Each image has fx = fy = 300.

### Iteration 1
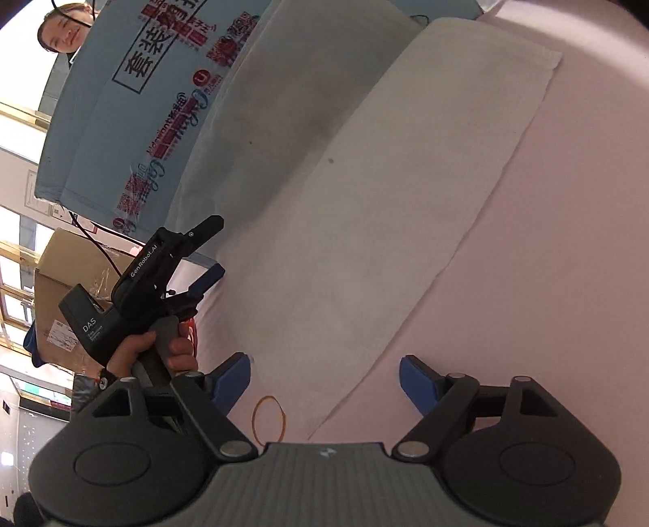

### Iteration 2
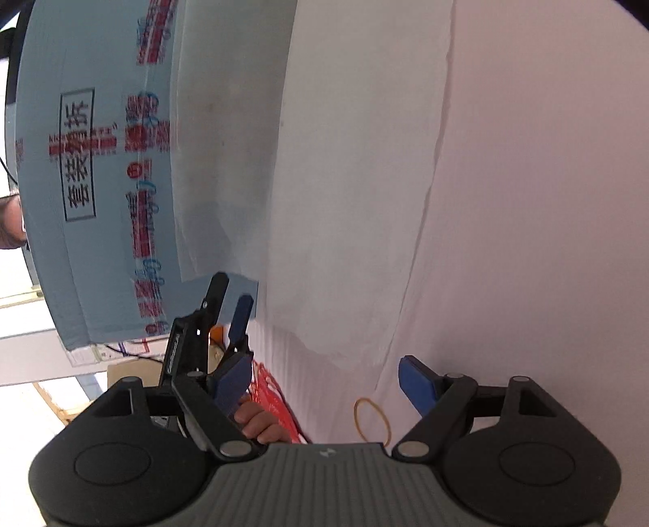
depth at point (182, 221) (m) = 0.295
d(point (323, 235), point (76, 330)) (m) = 0.324
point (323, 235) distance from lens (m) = 0.245
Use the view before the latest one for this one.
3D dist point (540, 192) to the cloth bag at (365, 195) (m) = 0.134
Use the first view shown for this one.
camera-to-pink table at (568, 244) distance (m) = 0.115
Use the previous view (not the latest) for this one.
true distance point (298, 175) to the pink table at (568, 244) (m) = 0.269
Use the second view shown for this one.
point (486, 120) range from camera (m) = 0.112
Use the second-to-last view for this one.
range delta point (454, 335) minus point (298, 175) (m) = -0.166
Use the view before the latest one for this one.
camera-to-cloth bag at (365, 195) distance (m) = 0.230
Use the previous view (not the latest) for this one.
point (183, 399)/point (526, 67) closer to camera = point (183, 399)
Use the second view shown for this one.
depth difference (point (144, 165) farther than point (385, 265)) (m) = 0.050
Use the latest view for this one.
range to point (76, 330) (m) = 0.282
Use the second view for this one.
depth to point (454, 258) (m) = 0.145
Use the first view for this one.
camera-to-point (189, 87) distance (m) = 0.216
